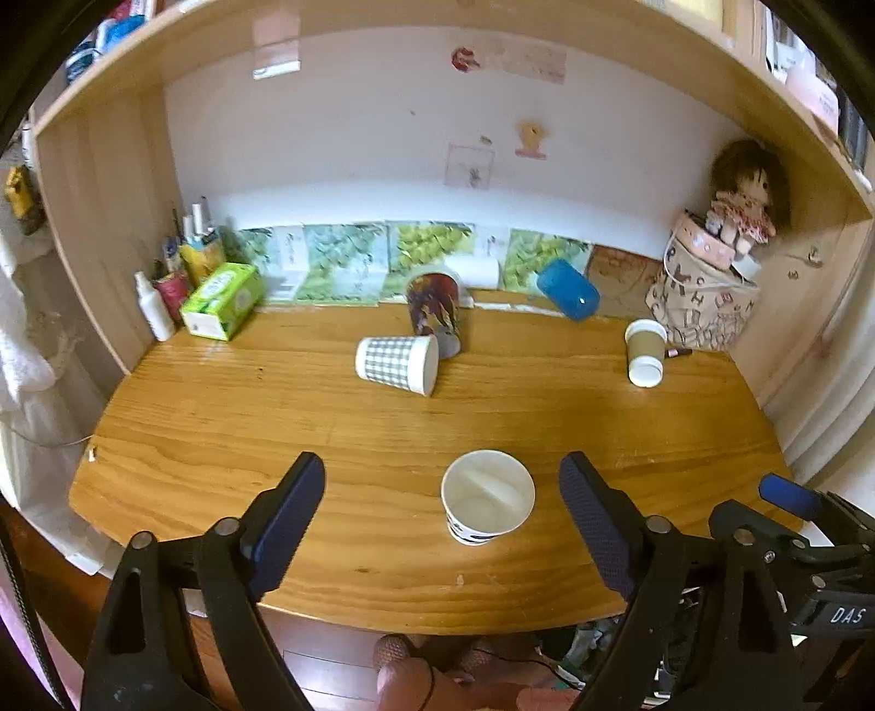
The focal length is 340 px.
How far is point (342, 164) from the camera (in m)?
0.454
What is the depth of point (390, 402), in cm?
40.0
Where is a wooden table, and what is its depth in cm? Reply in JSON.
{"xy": [328, 427], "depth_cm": 36.8}
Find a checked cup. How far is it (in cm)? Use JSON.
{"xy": [398, 364], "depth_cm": 37.0}
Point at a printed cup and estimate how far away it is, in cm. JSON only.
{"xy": [433, 307], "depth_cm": 42.7}
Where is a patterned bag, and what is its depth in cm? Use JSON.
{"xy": [703, 307], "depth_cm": 44.6}
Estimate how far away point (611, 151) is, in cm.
41.0
